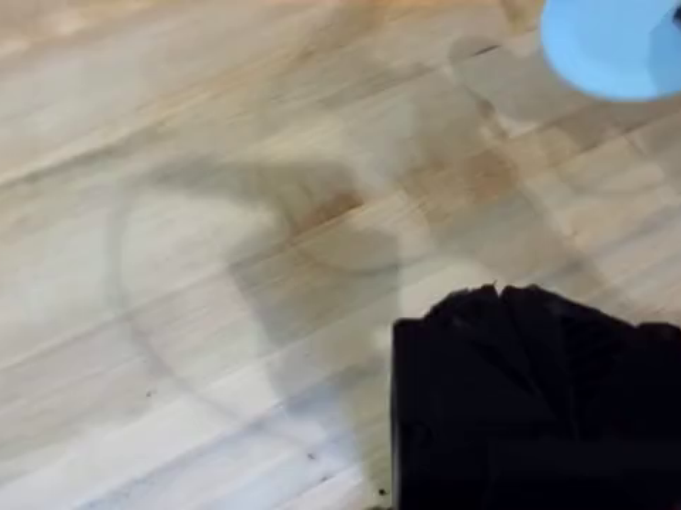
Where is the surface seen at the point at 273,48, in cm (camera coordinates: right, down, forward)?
(-6.0, -18.6, 47.5)

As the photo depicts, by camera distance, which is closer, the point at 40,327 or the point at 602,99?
the point at 40,327

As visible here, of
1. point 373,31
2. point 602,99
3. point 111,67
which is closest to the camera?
point 111,67

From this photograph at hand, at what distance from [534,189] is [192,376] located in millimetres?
382

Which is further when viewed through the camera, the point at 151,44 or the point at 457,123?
the point at 457,123

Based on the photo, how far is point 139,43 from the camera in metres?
0.459

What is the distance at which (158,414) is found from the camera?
0.481 m

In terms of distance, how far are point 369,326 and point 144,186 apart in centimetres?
24.1

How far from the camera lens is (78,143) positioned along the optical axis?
0.458 metres

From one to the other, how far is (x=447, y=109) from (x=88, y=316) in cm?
38.1

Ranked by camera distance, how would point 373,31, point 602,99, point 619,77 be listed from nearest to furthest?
point 619,77 → point 373,31 → point 602,99

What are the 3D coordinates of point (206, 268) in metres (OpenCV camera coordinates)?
(-0.121, 0.012, 0.479)

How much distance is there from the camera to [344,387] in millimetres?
504

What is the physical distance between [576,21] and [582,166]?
24.6 cm

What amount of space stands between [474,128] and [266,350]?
0.298m

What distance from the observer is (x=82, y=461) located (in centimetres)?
47.4

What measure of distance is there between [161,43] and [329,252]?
0.767 ft

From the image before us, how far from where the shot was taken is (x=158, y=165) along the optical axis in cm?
46.8

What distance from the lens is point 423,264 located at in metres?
0.509

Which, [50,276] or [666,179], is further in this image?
[666,179]

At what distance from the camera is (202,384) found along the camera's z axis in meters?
0.485

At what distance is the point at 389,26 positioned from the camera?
19.26 inches

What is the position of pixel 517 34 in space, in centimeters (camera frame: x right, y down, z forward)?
(17.7, -22.1, 50.8)
